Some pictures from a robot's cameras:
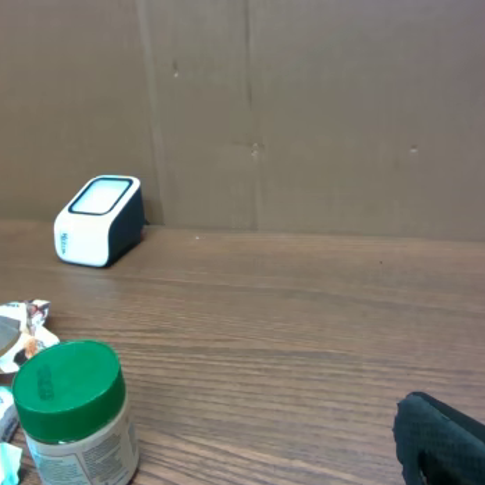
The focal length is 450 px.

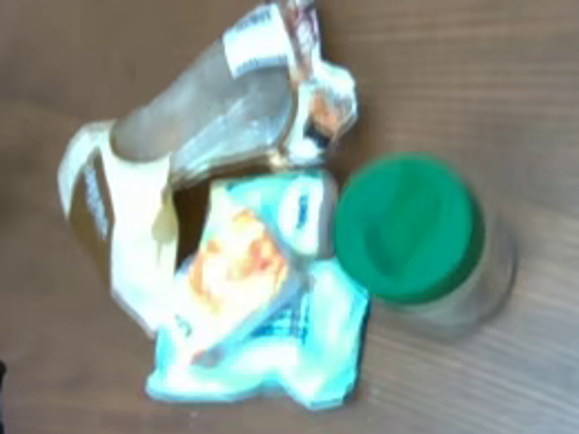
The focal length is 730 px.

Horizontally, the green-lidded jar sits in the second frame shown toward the right.
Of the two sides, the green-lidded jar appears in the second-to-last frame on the left.
